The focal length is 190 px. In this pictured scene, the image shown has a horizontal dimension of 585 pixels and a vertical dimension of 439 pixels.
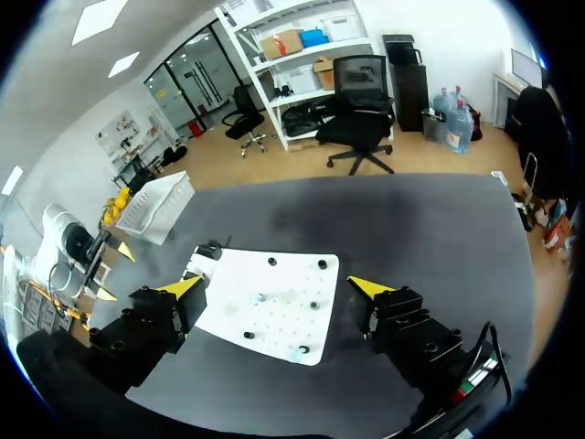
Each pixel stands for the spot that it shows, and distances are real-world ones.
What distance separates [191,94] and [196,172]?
94.46 inches

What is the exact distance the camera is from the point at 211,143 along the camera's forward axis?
335.1 cm

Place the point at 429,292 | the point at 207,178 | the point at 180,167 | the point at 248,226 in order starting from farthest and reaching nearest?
the point at 180,167, the point at 207,178, the point at 248,226, the point at 429,292

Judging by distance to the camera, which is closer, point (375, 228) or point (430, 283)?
point (430, 283)

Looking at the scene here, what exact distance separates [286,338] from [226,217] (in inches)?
12.03

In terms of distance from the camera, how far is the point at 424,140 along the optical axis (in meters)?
1.391

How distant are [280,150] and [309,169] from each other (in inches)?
23.22

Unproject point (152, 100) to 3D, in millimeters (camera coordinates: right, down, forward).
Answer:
(-3290, -2877, 3468)

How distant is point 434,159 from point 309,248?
5.296 ft

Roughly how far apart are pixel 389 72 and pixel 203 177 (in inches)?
99.81

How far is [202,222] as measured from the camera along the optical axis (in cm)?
46.2

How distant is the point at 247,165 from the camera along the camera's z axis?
2.148 m

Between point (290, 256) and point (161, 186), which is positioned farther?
point (161, 186)

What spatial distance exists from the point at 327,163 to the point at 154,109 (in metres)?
4.639

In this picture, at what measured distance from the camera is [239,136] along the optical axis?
207.0cm

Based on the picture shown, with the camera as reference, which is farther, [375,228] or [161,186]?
[161,186]

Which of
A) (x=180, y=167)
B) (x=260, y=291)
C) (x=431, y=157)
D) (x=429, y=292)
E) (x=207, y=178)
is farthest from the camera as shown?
(x=180, y=167)

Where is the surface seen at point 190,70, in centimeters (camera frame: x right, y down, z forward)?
(-196.3, -307.2, 298.6)

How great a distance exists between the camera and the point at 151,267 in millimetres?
429

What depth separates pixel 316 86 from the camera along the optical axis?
142.4 cm

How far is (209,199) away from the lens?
525 mm

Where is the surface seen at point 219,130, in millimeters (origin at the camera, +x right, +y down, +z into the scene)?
(-1334, -1791, 3766)

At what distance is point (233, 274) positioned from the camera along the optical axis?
1.027ft
